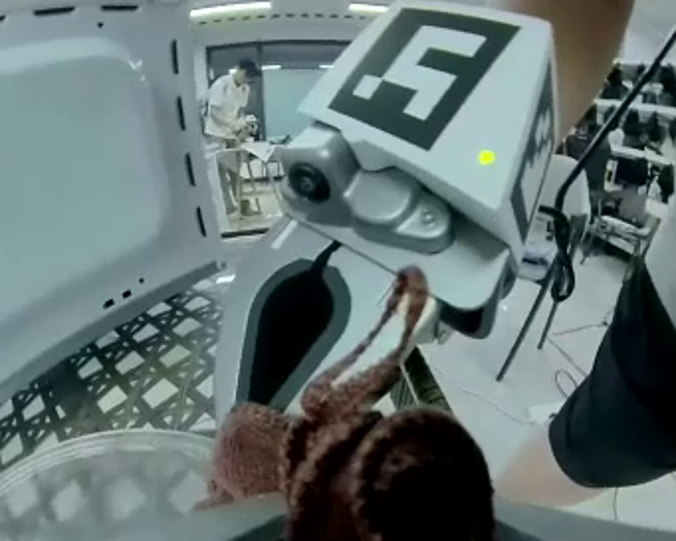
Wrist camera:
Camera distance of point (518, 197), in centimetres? Approximately 8.0 cm
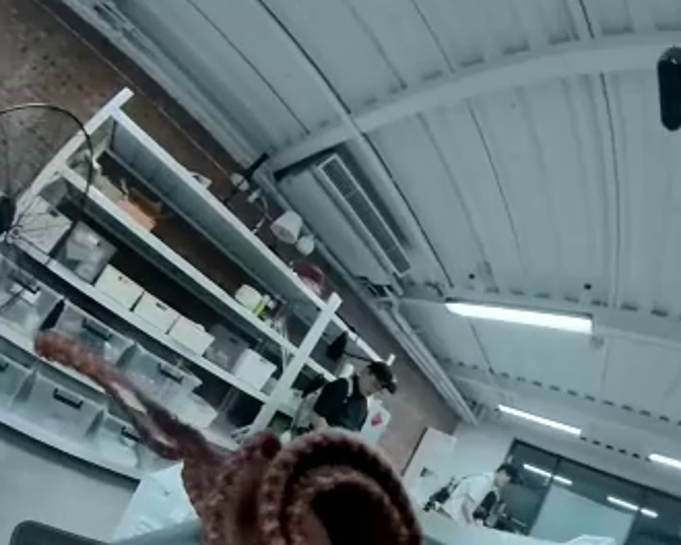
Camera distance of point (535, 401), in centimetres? Approximately 381.3 cm
